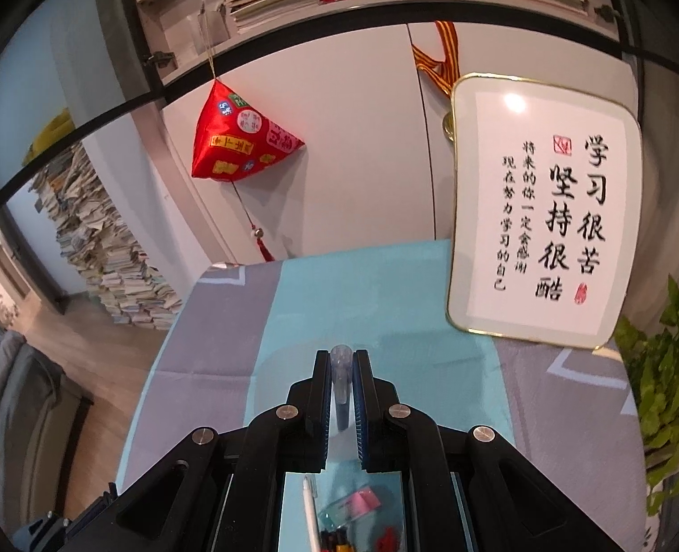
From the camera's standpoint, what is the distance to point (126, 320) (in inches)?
47.92

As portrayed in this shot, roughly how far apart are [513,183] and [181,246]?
695mm

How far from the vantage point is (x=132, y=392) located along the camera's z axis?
0.918m

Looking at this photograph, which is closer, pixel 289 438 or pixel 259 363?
pixel 289 438

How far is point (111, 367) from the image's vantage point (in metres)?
1.059

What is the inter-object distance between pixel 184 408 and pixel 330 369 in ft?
0.845

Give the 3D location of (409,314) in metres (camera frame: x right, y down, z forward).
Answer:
(0.074, 0.041, 0.286)

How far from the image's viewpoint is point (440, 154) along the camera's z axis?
0.456 meters

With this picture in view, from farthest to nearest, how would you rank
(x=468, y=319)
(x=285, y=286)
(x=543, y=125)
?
(x=285, y=286)
(x=468, y=319)
(x=543, y=125)

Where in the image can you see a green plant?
[665, 384]

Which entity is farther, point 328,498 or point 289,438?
point 328,498

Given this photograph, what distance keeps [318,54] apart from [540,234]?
0.426 m

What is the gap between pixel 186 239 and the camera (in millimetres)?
601

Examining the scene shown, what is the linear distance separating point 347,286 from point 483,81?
0.273 metres

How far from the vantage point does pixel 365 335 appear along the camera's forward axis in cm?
28.1

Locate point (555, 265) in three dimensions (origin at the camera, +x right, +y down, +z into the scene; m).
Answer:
(0.190, -0.011, 0.188)

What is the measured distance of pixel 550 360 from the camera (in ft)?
0.650

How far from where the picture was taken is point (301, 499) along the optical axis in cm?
17.2

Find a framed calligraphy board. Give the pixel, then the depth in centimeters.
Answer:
[544,205], 17.9 centimeters
